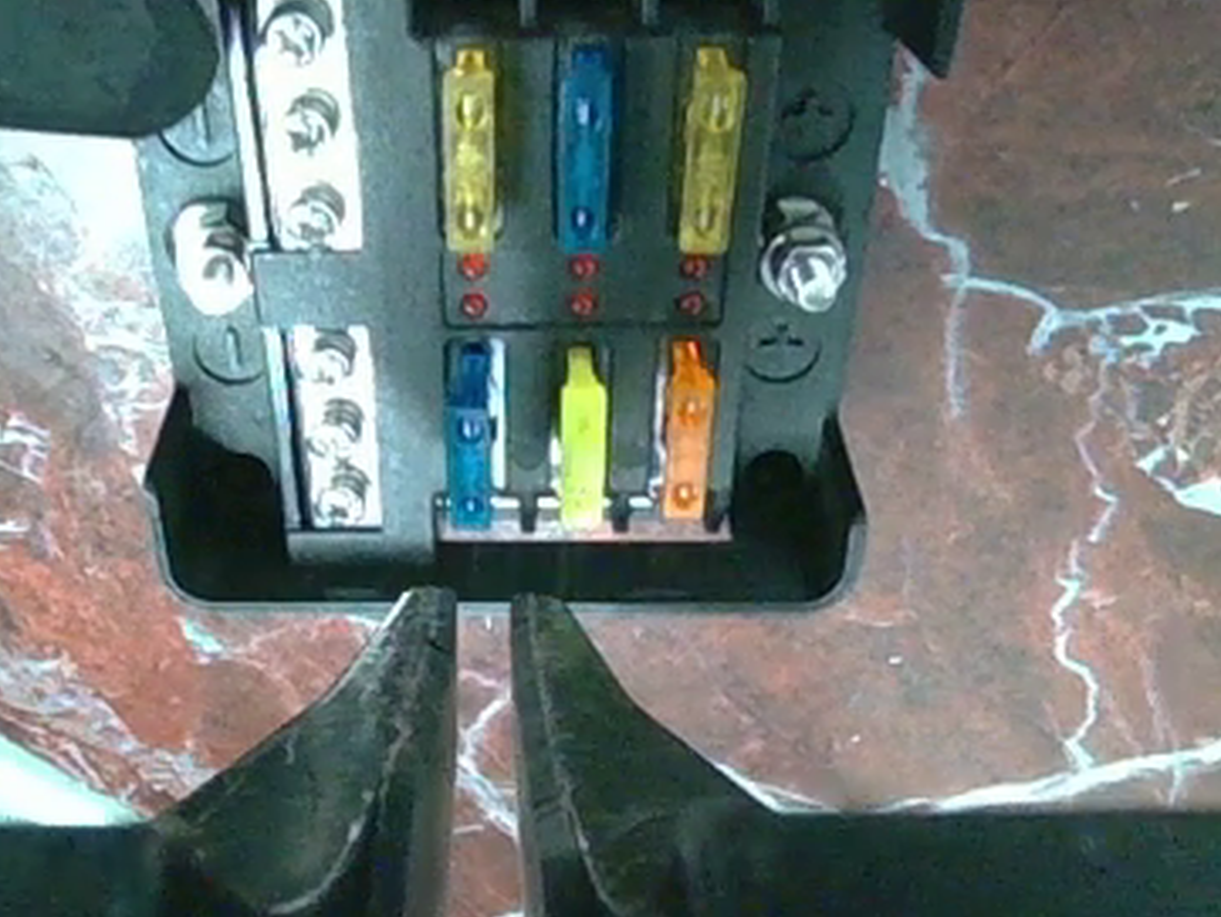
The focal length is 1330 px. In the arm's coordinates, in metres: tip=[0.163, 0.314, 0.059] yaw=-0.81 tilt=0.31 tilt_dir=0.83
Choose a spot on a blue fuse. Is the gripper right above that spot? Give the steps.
Blue fuse: pixel (586, 86)
Going straight down, the gripper lands at: (451, 509)
Offset right in the image ≈ 0.015 m
Offset up in the image ≈ 0.055 m
Image right, in the arm's axes = (cos(yaw), sin(yaw)) = (cos(-0.81), sin(-0.81)) = (0.689, -0.724)
Image up, in the arm's axes = (-sin(yaw), cos(yaw)) = (0.724, 0.689)
Move = offset right · image right + offset up · image up = 0.015 · (0.689, -0.724) + 0.055 · (0.724, 0.689) = (0.050, 0.027) m
New position = tip + move = (0.163, 0.314) + (0.050, 0.027) = (0.213, 0.341) m
Distance to move = √(0.050² + 0.027²) = 0.057 m
Lined up (within 0.02 m)? 0.057 ≥ 0.02, so no
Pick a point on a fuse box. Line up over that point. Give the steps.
Fuse box: pixel (509, 204)
Going straight down, the gripper lands at: (451, 509)
Offset right in the image ≈ 0.007 m
Offset up in the image ≈ 0.040 m
Image right, in the arm's axes = (cos(yaw), sin(yaw)) = (cos(-0.81), sin(-0.81)) = (0.689, -0.724)
Image up, in the arm's axes = (-sin(yaw), cos(yaw)) = (0.724, 0.689)
Move = offset right · image right + offset up · image up = 0.007 · (0.689, -0.724) + 0.040 · (0.724, 0.689) = (0.034, 0.022) m
New position = tip + move = (0.163, 0.314) + (0.034, 0.022) = (0.197, 0.336) m
Distance to move = √(0.034² + 0.022²) = 0.040 m
Lined up before the move (within 0.02 m)? 0.040 ≥ 0.02, so no
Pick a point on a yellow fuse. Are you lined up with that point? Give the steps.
Yellow fuse: pixel (722, 86)
Going straight down, the gripper lands at: (451, 509)
Offset right in the image ≈ 0.028 m
Offset up in the image ≈ 0.054 m
Image right, in the arm's axes = (cos(yaw), sin(yaw)) = (cos(-0.81), sin(-0.81)) = (0.689, -0.724)
Image up, in the arm's axes = (-sin(yaw), cos(yaw)) = (0.724, 0.689)
Move = offset right · image right + offset up · image up = 0.028 · (0.689, -0.724) + 0.054 · (0.724, 0.689) = (0.058, 0.017) m
New position = tip + move = (0.163, 0.314) + (0.058, 0.017) = (0.221, 0.331) m
Distance to move = √(0.058² + 0.017²) = 0.060 m
Lined up (within 0.02 m)? 0.060 ≥ 0.02, so no
